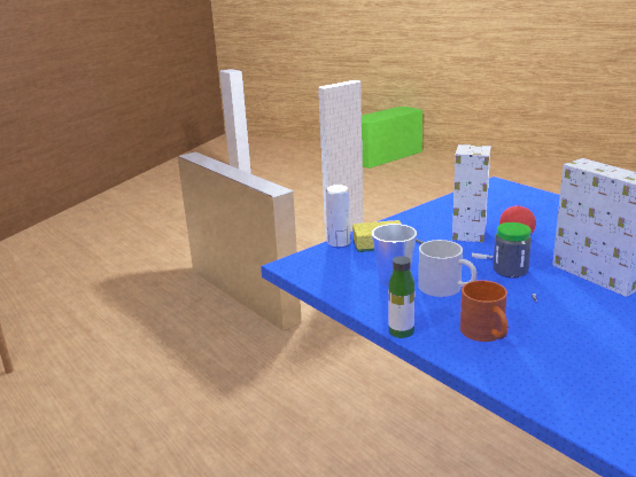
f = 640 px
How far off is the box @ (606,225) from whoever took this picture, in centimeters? 117
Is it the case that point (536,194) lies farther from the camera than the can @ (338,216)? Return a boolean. true
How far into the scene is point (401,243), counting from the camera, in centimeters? 121
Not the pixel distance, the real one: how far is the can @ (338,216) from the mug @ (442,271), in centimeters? 30
